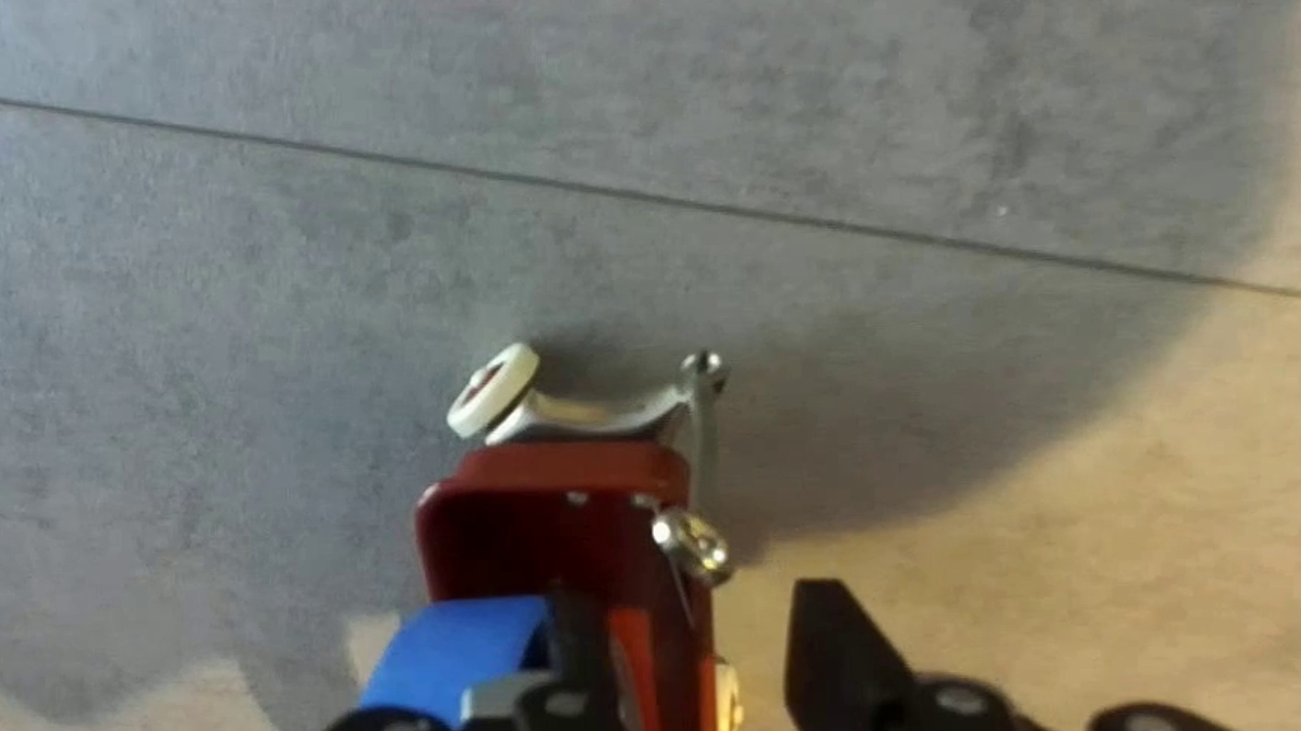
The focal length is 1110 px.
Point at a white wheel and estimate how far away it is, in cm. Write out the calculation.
Location: (504, 377)
Edge pixels: (453, 430), (533, 350)
Apparent span = √((533 − 453)² + (430 − 350)²) = 113 px
Physical span ≈ 2.1 cm
Distance from the camera = focal length × physical span ÷ apparent span = 1110 × 2.1 ÷ 113 = 20.6 cm
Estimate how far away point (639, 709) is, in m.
0.19
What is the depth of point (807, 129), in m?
0.18
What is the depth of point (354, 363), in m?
0.23
